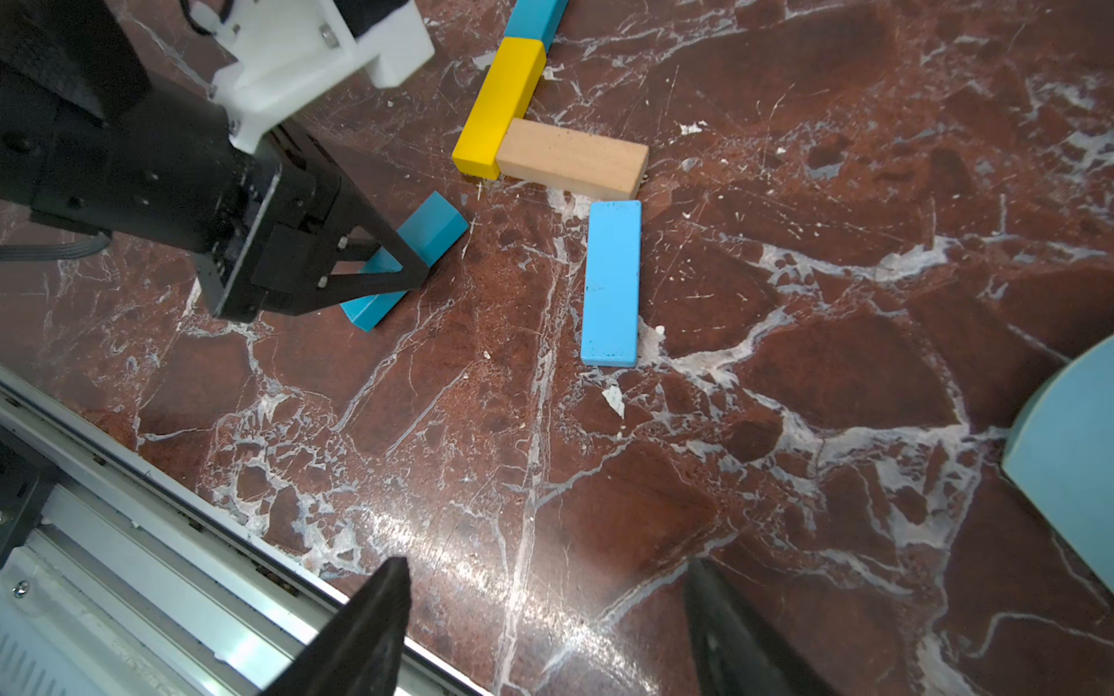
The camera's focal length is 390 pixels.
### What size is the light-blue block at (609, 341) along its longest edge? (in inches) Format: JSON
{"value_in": 3.5}

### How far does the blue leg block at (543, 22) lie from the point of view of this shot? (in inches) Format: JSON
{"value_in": 10.4}

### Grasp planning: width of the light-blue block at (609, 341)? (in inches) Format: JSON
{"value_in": 1.1}

